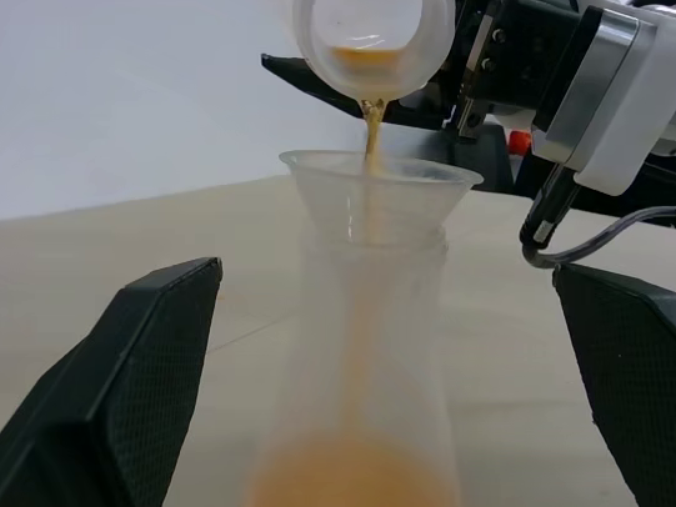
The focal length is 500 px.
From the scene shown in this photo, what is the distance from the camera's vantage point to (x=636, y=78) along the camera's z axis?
0.138 meters

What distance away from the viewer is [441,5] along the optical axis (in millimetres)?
150

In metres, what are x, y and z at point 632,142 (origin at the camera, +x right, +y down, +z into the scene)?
(0.089, -0.033, 0.143)

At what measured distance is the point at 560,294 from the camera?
10.0 cm

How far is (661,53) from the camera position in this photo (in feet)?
0.441

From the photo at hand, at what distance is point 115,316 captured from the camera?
0.070m

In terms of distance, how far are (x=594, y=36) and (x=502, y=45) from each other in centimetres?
2.7

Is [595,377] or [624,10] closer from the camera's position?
[595,377]

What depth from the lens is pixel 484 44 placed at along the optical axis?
0.517 ft

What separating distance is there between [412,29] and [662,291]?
11.7 cm

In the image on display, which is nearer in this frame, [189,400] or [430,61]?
[189,400]

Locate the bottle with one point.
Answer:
(362, 407)

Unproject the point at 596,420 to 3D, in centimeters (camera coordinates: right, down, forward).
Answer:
(4.5, 2.9, 8.4)

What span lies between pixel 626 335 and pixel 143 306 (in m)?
0.073

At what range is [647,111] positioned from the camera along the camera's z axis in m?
0.140

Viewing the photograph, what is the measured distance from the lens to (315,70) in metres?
0.181

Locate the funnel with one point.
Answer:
[380, 189]

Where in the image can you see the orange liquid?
(372,132)

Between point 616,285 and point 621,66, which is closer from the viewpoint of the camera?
point 616,285

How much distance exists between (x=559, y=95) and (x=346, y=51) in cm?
7.2
